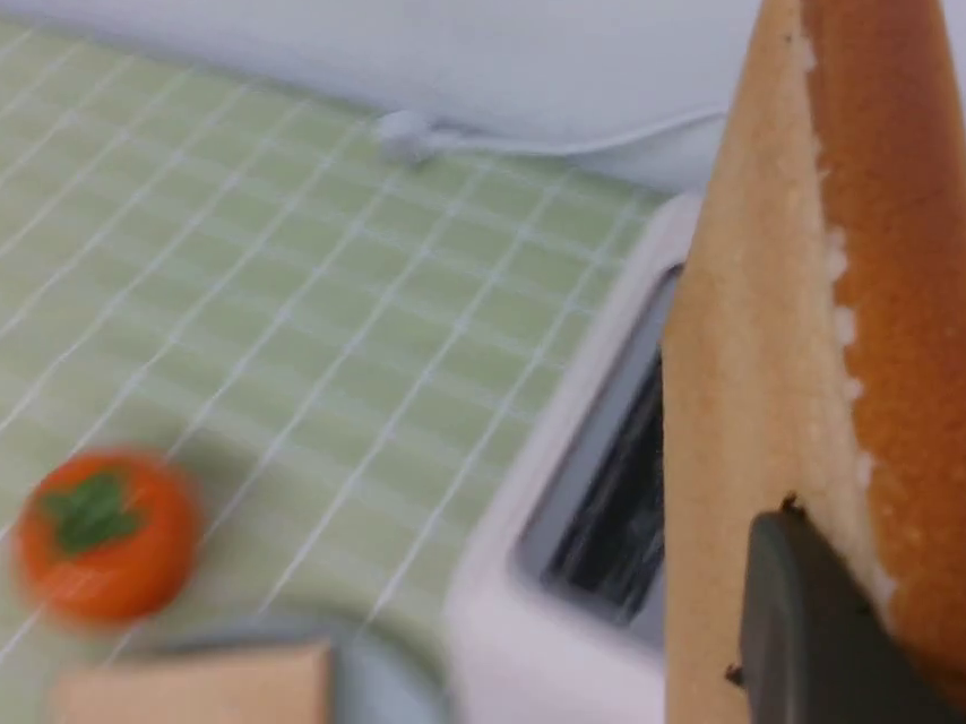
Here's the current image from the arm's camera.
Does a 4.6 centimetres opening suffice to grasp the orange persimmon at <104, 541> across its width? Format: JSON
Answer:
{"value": false}
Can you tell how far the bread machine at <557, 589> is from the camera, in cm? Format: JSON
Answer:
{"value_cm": 30.4}
